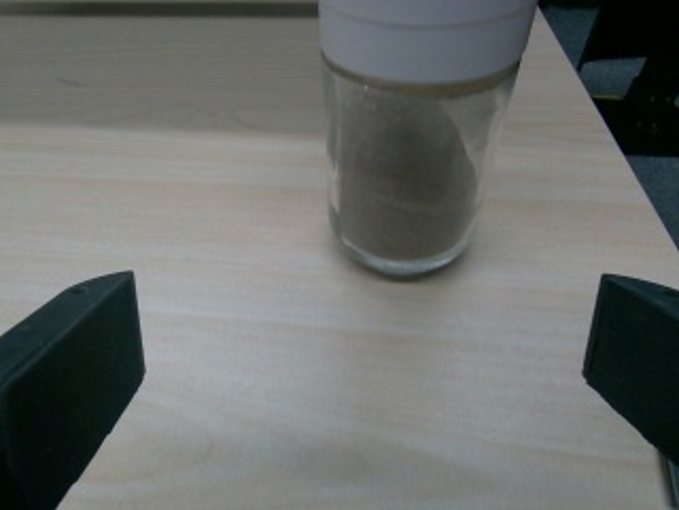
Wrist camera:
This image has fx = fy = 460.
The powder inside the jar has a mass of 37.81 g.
camera to the white-lidded jar at 421,128 distance pls
Answer: 123 millimeters or so.
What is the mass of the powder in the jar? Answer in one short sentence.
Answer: The powder in the jar has a mass of 37.81 g.
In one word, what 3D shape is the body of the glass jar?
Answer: Cylinder
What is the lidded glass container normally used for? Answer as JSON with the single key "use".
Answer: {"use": "storing powder or seasoning"}
Is pixel 262,171 nearer the camera than pixel 204,426, or is it the reverse?
Answer: It's pixel 204,426.
Between pixel 204,426 and the white-lidded jar at 421,128, what's the distance?
Answer: Roughly 100 millimeters in a straight line.
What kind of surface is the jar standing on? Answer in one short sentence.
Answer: The jar is standing on a pale surface with a wood-grain look.
